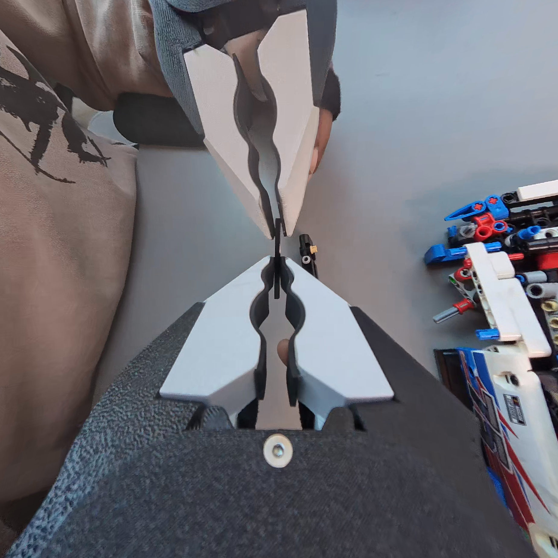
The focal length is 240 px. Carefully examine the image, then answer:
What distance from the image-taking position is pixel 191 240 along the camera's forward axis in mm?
242

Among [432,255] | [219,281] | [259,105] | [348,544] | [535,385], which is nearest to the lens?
[348,544]

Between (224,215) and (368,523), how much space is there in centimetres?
23.0

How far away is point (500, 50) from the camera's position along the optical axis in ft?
0.601

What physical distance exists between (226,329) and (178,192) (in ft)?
0.737

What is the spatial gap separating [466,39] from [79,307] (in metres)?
0.391

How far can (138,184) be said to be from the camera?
11.04 inches

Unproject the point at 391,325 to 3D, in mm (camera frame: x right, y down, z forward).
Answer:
(79, 33, 171)

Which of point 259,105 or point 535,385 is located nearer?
point 535,385

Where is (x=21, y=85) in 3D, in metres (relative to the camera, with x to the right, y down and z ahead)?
(-0.212, -0.159, 0.201)

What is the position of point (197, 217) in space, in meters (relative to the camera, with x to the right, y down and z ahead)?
(-0.083, -0.062, 0.245)

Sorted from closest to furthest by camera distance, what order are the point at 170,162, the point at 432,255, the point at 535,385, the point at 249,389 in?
1. the point at 249,389
2. the point at 535,385
3. the point at 432,255
4. the point at 170,162

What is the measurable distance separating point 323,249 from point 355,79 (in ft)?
0.521

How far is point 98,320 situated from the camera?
23.0 cm

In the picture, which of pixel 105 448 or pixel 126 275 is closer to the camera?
pixel 105 448

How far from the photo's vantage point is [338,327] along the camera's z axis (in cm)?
8.5

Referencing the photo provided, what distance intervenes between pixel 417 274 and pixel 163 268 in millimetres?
228

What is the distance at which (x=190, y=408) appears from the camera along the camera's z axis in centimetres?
6.0

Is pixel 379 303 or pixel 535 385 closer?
pixel 535 385

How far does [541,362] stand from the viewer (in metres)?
0.120

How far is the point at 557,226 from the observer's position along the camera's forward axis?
0.144m

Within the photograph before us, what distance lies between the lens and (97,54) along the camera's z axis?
0.244m

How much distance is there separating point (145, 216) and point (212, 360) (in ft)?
0.822
